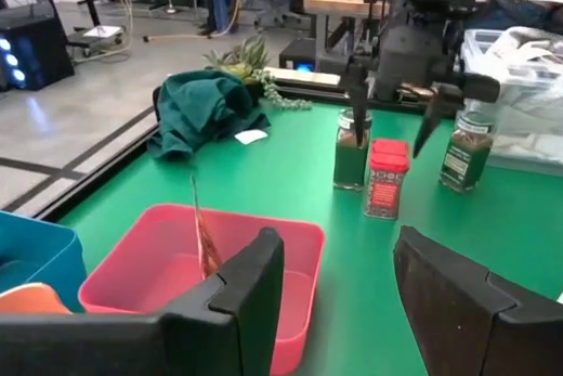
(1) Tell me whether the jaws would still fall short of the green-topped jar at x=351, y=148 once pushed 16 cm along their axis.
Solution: yep
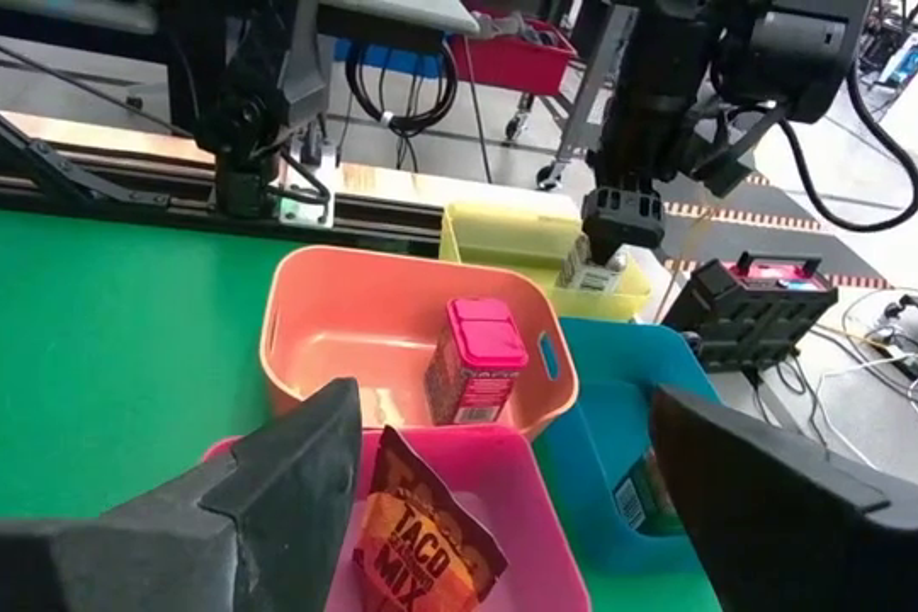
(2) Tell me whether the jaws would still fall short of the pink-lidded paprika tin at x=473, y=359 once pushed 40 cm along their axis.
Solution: nope
